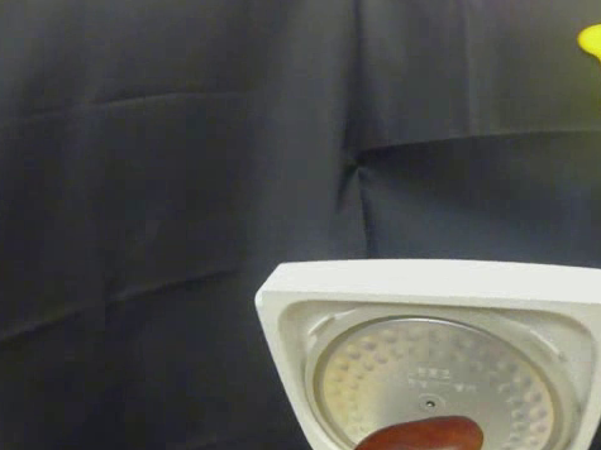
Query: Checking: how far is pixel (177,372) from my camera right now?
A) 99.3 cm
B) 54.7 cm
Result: A
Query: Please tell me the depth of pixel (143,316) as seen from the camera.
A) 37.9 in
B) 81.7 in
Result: A
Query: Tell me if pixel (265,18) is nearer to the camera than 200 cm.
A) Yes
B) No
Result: A
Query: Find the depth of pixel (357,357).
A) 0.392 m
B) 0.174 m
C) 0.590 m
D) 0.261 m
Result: D
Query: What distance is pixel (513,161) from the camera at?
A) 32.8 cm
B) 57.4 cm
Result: B
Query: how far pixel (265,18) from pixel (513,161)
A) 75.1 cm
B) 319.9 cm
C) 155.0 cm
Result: A
